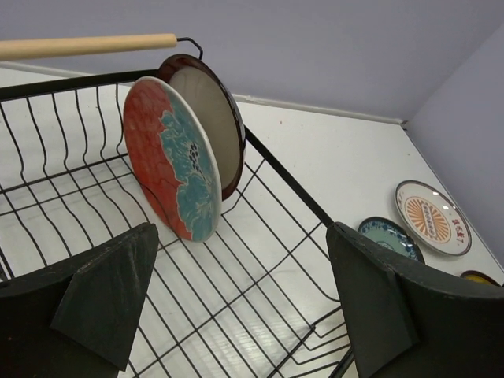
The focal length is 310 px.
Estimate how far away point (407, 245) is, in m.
0.610
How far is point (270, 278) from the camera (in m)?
0.466
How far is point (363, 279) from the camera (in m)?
0.103
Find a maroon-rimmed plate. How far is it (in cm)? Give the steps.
Position in the image: (187, 75)
Edge pixels: (178, 55), (241, 174)
Size in pixels = √((241 - 178)² + (174 - 55)²) = 135 px
Physical size ≈ 16.5 cm
Depth = focal length · physical size / size in pixels = 310 · 16.5 / 135 = 37.9 cm
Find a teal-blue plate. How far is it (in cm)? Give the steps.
Position in the image: (376, 228)
Edge pixels: (363, 221), (420, 250)
Size in pixels = √((420 - 363)² + (250 - 221)²) = 64 px
Physical size ≈ 13.0 cm
Depth = focal length · physical size / size in pixels = 310 · 13.0 / 64 = 63.0 cm
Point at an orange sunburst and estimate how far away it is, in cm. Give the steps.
Position in the image: (426, 216)
Edge pixels: (407, 199), (448, 240)
Size in pixels = √((448 - 407)² + (240 - 199)²) = 58 px
Physical size ≈ 12.2 cm
Depth = focal length · physical size / size in pixels = 310 · 12.2 / 58 = 65.2 cm
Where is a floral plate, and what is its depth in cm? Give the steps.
Position in the image: (172, 157)
Edge pixels: (140, 79), (205, 240)
Size in pixels = √((205 - 140)² + (240 - 79)²) = 174 px
Physical size ≈ 20.6 cm
Depth = focal length · physical size / size in pixels = 310 · 20.6 / 174 = 36.7 cm
